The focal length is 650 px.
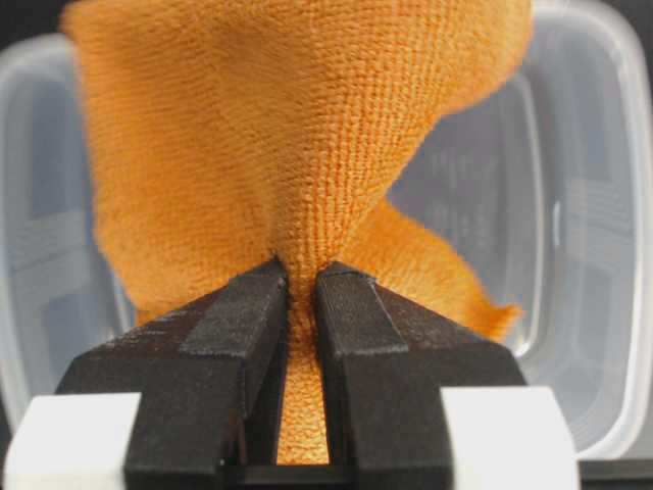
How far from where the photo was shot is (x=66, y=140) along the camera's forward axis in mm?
255

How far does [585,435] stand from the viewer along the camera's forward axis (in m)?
0.241

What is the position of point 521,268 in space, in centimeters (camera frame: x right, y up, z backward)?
(8.7, -1.2, -27.3)

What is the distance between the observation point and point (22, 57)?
231mm

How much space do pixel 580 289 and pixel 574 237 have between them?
2.1cm

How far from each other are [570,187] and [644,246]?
4.0cm

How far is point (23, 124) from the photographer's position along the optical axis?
23.8 centimetres

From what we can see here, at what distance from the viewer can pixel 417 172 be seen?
27.1cm

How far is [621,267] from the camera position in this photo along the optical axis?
0.241 m

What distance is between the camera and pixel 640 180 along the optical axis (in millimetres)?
232

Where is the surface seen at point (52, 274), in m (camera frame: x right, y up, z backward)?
(-0.101, -0.013, -0.251)

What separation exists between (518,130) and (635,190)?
0.052m

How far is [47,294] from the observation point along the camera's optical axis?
247 millimetres

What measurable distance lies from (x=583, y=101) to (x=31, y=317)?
223mm

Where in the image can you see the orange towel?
[275, 142]
